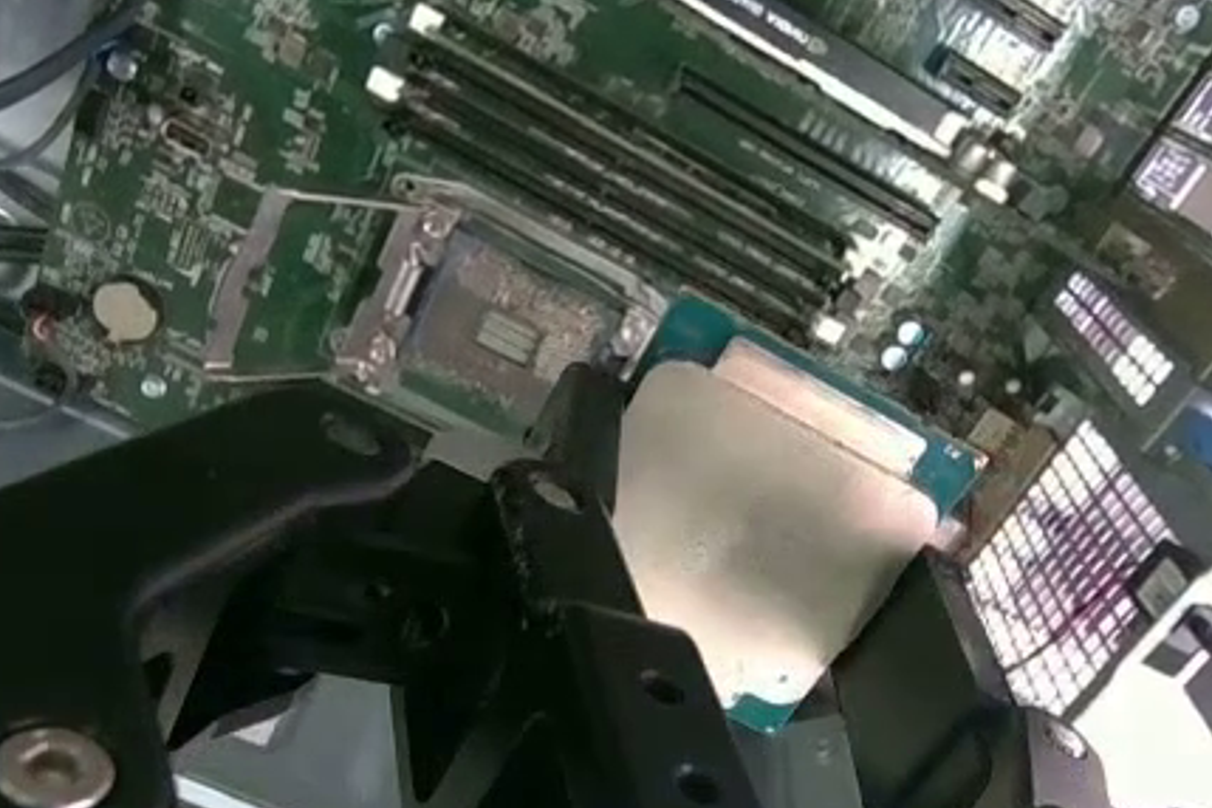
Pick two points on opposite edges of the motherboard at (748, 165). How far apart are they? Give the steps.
True size: about 32.6 cm
Edges: (69, 165), (1134, 165)
Apparent size = 1134 - 69 = 1065 px
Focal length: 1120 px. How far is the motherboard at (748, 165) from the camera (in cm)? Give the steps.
Distance from the camera = focal length * true size / apparent size = 1120 * 32.6 / 1065 = 34.3 cm
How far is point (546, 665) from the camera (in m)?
0.088
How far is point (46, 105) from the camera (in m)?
0.346
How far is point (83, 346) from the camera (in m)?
0.372
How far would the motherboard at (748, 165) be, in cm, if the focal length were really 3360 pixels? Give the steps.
Distance from the camera = focal length * true size / apparent size = 3360 * 32.6 / 1065 = 102.9 cm
